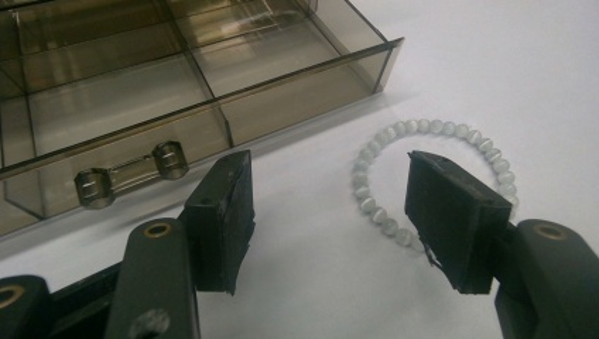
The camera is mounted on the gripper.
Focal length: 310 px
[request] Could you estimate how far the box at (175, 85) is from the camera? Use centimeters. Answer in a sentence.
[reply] Looking through the camera, the box at (175, 85) is about 14.7 centimeters away.
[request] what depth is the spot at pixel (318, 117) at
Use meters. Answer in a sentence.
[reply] Looking through the camera, the spot at pixel (318, 117) is about 0.140 meters away.
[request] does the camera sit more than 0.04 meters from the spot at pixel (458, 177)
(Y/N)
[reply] Y.
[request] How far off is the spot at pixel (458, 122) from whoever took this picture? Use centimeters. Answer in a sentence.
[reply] The spot at pixel (458, 122) appears at a camera distance of 14.3 centimeters.
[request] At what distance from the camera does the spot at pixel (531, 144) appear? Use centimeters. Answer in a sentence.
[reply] The spot at pixel (531, 144) lies at roughly 13.7 centimeters from the camera.
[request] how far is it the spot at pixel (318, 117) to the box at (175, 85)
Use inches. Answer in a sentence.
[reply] The box at (175, 85) lies at a distance from the spot at pixel (318, 117) of about 2.8 inches.
